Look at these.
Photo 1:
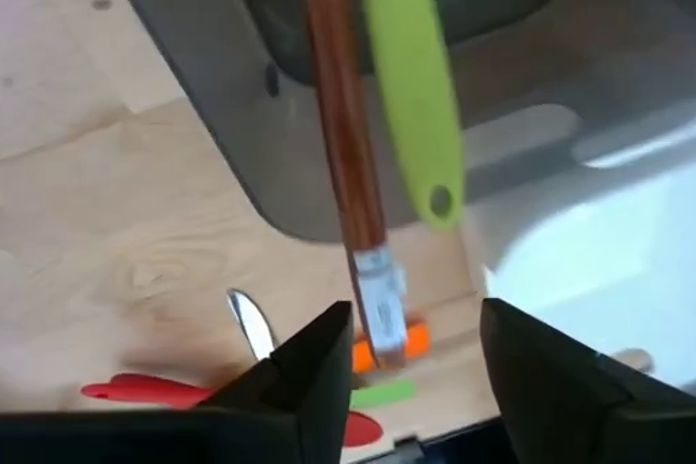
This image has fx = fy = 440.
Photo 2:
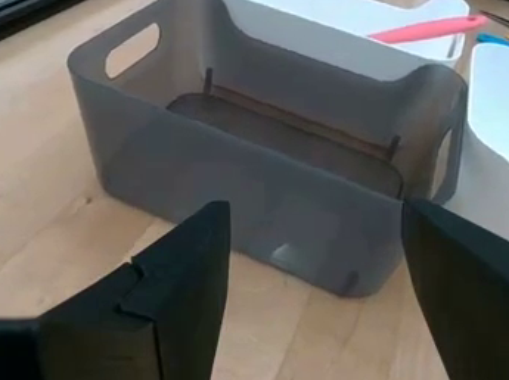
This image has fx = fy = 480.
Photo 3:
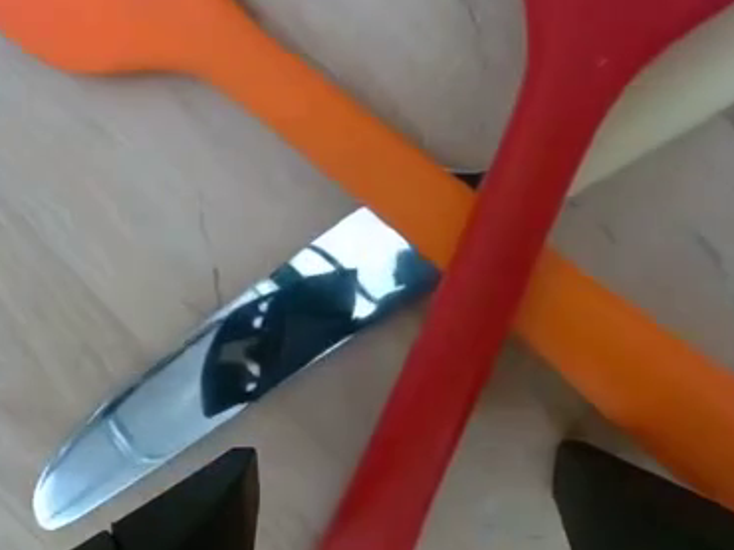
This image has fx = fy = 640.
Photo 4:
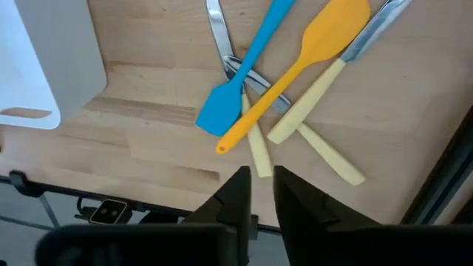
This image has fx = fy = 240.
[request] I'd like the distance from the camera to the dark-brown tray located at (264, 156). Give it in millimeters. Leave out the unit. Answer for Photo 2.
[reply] 206
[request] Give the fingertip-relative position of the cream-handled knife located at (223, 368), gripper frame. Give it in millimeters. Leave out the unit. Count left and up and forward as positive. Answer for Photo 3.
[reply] +30, +17, +2
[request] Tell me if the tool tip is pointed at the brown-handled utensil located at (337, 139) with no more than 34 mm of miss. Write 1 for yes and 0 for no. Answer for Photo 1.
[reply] 0
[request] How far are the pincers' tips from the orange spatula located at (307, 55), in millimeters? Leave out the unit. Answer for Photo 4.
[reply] 164
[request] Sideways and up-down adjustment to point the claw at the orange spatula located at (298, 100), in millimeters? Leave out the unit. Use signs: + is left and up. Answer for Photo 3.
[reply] +17, +58
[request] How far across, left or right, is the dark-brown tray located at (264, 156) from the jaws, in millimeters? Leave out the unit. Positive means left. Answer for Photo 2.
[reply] +12
